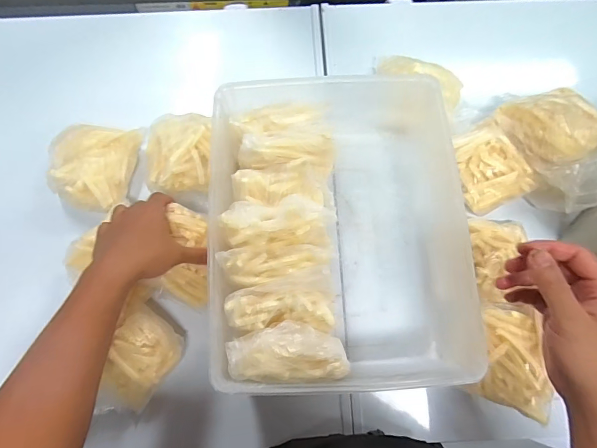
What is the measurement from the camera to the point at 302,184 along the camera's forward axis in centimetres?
45.9

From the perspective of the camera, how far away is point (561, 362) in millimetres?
288

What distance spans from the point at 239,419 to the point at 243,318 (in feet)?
0.572

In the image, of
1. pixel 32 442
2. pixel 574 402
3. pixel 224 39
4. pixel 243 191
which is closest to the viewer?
pixel 32 442

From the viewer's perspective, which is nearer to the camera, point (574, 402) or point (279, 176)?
point (574, 402)

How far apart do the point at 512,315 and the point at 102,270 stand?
1.546ft

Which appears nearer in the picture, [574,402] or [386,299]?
[574,402]

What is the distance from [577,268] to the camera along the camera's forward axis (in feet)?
1.021

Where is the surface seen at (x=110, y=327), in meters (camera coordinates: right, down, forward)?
(-0.176, 0.097, 0.338)

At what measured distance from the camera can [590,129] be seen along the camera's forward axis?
0.479 m

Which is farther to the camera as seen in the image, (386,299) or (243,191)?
(386,299)

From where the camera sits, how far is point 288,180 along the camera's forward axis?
451 millimetres

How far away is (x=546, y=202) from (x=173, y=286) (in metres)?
0.527

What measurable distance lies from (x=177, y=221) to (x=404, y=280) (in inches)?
12.37

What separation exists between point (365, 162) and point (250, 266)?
254 mm

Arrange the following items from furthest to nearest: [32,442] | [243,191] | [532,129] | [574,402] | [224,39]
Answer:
1. [224,39]
2. [532,129]
3. [243,191]
4. [574,402]
5. [32,442]

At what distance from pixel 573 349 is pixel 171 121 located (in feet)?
1.732

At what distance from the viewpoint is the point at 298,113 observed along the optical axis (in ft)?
1.525

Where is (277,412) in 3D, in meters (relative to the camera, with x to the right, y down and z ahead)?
(-0.028, 0.246, 0.474)

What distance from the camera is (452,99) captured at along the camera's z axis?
1.804 feet

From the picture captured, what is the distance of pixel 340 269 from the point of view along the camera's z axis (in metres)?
0.512

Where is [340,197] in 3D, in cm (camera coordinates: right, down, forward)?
(6.3, -3.9, 54.3)

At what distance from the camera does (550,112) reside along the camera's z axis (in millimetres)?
486
